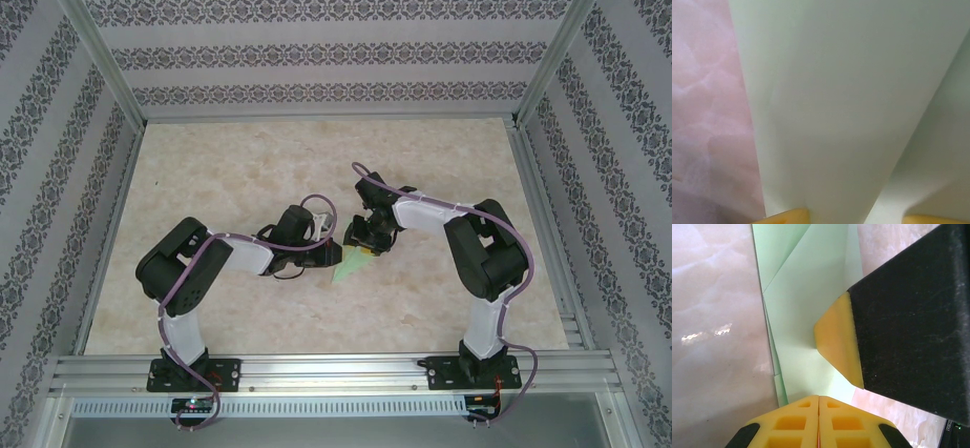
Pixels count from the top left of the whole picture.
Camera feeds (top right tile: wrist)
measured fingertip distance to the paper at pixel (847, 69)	5.2 cm
